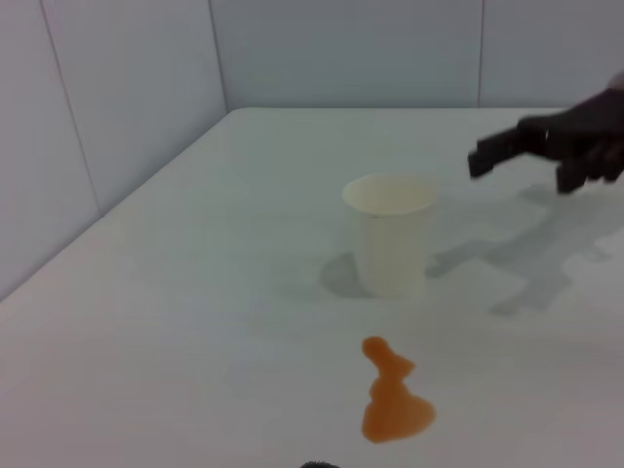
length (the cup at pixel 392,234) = 10 cm
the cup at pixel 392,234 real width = 6 cm
